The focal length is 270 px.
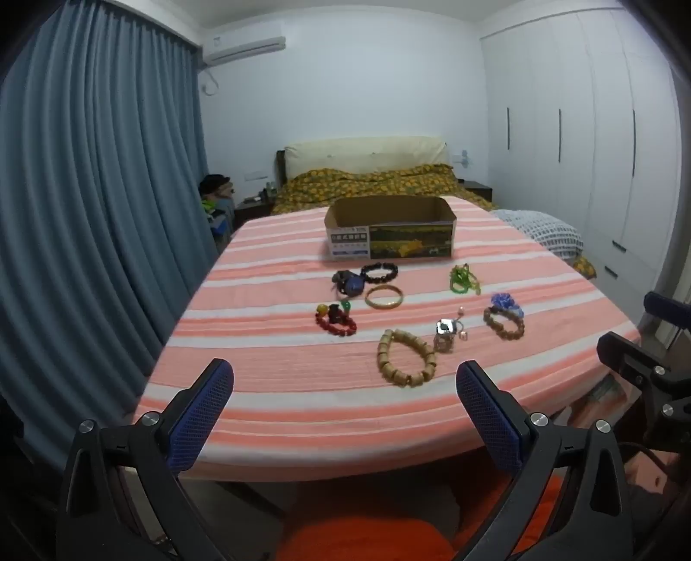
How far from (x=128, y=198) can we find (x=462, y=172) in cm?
320.3

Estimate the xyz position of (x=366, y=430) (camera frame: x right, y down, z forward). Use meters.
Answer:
(0.025, 0.154, 0.255)

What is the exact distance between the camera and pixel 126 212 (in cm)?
112.1

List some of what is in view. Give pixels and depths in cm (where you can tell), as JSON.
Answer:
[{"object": "red bead bracelet", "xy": [336, 320]}, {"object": "pale wooden bead bracelet", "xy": [405, 357]}, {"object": "dark bead bracelet", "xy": [379, 271]}, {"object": "yellow patterned cover", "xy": [371, 181], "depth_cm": 234.5}, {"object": "gold bangle", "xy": [384, 297]}, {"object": "watch", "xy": [350, 283], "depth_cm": 46.4}]

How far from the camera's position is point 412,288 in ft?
1.578

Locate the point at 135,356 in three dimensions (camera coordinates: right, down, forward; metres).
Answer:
(-1.163, 0.398, 1.119)

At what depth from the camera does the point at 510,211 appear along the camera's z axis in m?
1.235

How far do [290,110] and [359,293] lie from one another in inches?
99.88

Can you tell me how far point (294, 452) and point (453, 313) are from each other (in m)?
0.314

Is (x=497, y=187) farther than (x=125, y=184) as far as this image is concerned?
Yes

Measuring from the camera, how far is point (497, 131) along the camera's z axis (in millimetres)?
2271

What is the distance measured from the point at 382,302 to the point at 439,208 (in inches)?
15.10

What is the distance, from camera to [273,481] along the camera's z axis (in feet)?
0.787

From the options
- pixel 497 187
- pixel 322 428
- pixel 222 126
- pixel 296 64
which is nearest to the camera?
pixel 322 428

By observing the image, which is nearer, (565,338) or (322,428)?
(322,428)

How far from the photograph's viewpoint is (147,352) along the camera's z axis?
121.3 centimetres

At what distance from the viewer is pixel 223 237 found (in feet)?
7.382

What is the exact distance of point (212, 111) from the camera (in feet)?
6.900
